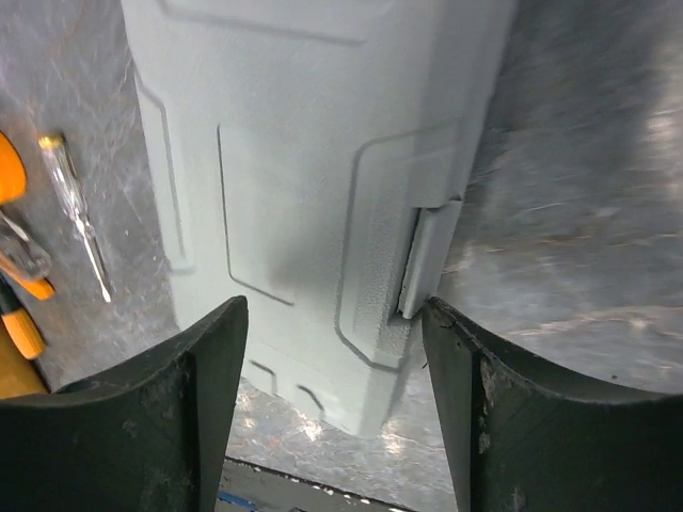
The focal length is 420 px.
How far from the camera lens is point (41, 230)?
33.8 centimetres

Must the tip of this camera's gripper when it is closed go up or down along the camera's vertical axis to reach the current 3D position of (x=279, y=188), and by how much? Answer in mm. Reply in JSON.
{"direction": "up", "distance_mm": 40}

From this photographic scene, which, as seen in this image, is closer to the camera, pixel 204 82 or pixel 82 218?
pixel 204 82

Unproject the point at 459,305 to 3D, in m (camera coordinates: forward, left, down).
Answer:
(0.180, -0.052, 0.021)

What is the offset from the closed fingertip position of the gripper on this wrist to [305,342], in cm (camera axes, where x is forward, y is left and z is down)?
(1.6, 1.1, 1.6)

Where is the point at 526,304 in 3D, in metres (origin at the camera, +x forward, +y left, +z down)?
(0.165, -0.074, 0.019)

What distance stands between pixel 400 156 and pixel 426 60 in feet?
0.08

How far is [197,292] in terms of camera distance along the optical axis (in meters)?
0.19

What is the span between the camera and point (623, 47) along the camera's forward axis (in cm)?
11.5

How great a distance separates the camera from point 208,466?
105 millimetres

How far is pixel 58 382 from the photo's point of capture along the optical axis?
1.691ft

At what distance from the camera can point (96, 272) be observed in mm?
324

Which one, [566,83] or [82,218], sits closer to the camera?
[566,83]

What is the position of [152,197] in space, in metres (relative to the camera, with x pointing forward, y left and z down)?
(0.247, 0.111, -0.035)

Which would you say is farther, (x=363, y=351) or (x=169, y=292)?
(x=169, y=292)

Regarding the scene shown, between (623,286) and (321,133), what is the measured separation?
11.6cm

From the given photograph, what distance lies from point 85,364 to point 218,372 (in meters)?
0.41

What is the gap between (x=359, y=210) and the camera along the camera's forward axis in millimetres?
125

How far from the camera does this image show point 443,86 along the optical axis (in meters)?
0.10

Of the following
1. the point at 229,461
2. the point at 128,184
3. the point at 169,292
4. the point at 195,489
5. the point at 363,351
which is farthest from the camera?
the point at 229,461

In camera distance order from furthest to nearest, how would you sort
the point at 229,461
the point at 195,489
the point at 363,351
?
the point at 229,461 > the point at 363,351 > the point at 195,489

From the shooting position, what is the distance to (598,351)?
0.16m

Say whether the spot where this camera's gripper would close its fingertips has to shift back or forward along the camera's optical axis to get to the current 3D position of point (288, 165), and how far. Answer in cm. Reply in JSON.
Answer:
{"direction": "back", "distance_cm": 1.8}

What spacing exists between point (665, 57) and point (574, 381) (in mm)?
95

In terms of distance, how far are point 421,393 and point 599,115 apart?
150 mm

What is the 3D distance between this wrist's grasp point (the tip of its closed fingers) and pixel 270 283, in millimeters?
28
